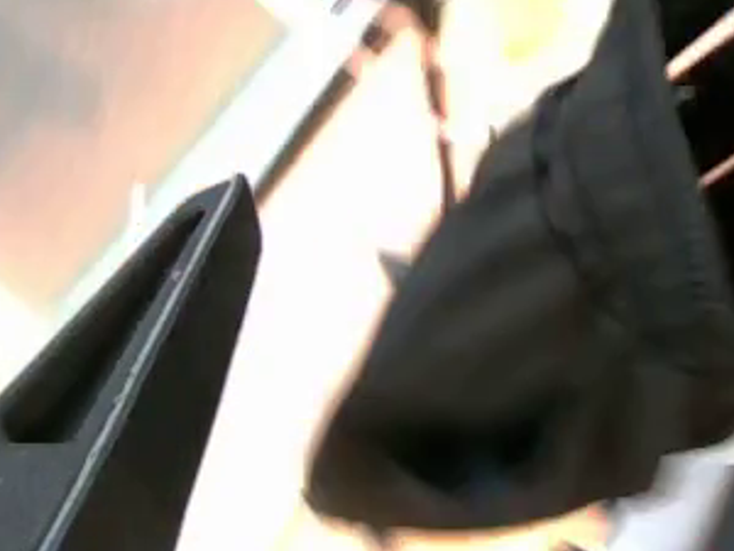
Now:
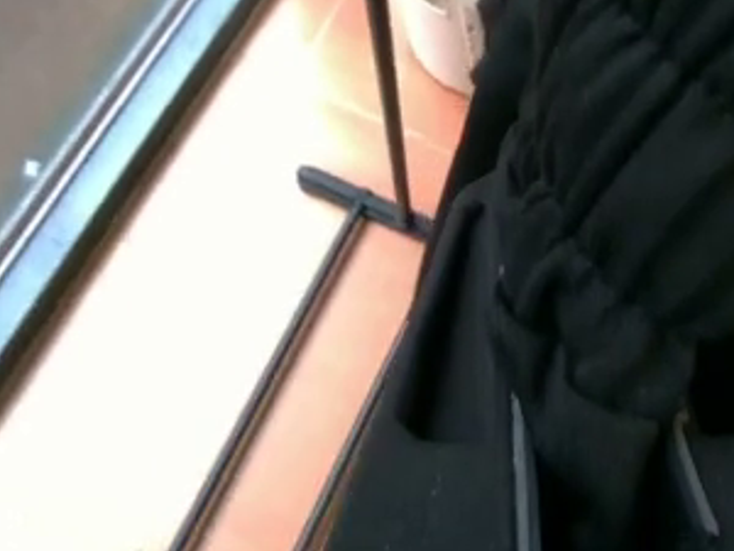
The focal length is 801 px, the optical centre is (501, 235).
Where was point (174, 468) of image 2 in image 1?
[242, 518]
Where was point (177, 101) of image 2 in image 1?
[266, 174]
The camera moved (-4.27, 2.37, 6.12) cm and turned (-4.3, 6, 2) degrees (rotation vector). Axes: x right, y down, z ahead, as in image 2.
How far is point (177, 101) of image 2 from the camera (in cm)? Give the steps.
In image 1: (266, 174)
Lens distortion: small
With the camera's turn undone = (266, 174) rotated by (4.3, -6, -2) degrees = (166, 120)
Parallax in y = 120 - 101 = 19 px
Pixels from centre = 120 - 235 = -115 px
Depth = (focal length * move down - pixels from centre * move ahead) / parallax = (801 * 2.37 - (-115) * 6.12) / 19 = (1898.37 - (-703.8)) / 19 = 2602.17 / 19 = 137.0 cm
